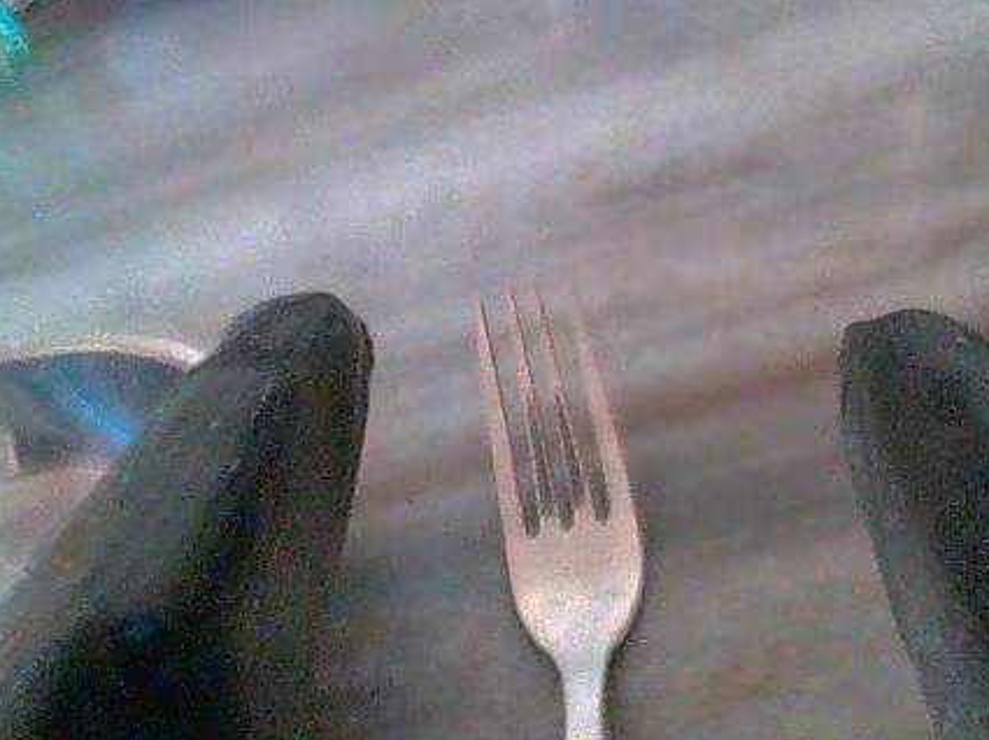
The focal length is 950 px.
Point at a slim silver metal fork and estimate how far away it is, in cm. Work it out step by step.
Pixel: (568, 543)
Endpoints: (513, 593), (642, 575)
Size in pixels = √((642 − 513)² + (593 − 575)²) = 130 px
True size ≈ 1.9 cm
Depth = focal length × true size ÷ size in pixels = 950 × 1.9 ÷ 130 = 13.9 cm
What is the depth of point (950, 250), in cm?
17.5
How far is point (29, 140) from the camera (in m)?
0.354
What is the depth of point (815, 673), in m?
0.122
